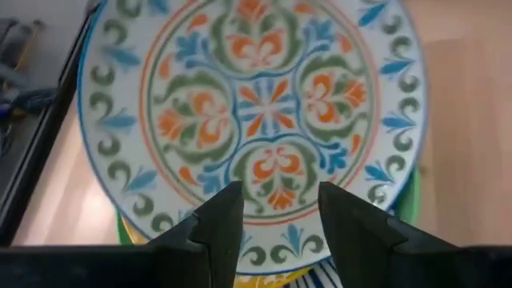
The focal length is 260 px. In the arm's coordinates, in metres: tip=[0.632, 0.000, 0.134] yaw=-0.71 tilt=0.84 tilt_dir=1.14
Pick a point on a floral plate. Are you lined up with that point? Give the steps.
Floral plate: at (256, 112)
Where the gripper would land if it went straight down: (307, 220)
Gap right in the picture ≈ -0.021 m
Gap up in the picture ≈ 0.061 m
Picture right, in the arm's axes = (cos(yaw), sin(yaw)) = (cos(-0.71), sin(-0.71)) = (0.758, -0.652)
Picture up, in the arm's axes = (-sin(yaw), cos(yaw)) = (0.652, 0.758)
Move = gap right × picture right + gap up × picture up = -0.021 × (0.758, -0.652) + 0.061 × (0.652, 0.758) = (0.024, 0.060) m
New position = tip + move = (0.632, 0.000) + (0.024, 0.060) = (0.656, 0.060) m
Length of the move = √(0.024² + 0.060²) = 0.065 m
Lined up (within 0.02 m)? 0.065 ≥ 0.02, so no
